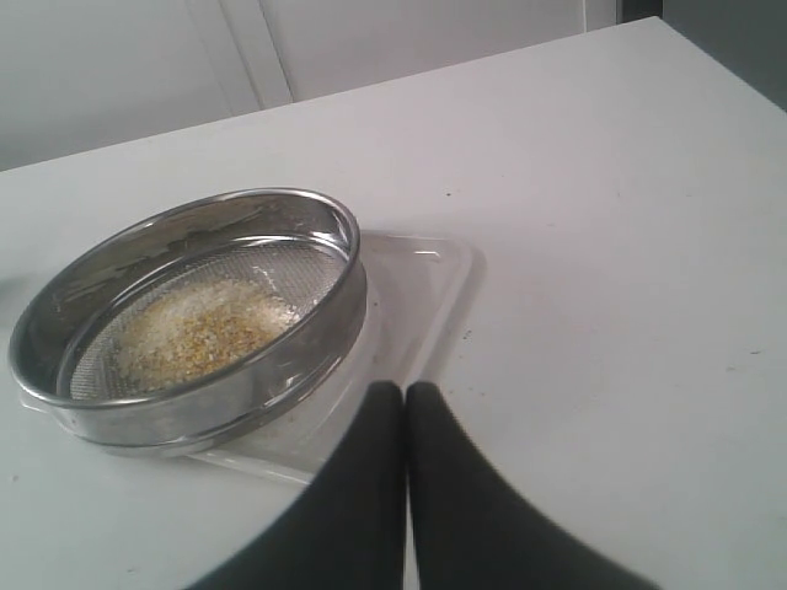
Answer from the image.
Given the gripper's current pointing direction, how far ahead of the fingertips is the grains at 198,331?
24.0 centimeters
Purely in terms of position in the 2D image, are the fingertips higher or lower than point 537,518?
higher
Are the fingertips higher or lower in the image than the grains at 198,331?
lower
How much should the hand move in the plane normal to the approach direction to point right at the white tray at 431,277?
2.9 centimeters right / 7.6 centimeters down
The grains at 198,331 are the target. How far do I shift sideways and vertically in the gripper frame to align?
11.8 centimeters left / 9.5 centimeters down
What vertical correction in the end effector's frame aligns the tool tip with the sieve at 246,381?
8.9 centimeters down
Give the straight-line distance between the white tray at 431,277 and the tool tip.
29.4 centimeters
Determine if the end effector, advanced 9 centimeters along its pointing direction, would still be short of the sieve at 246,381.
yes
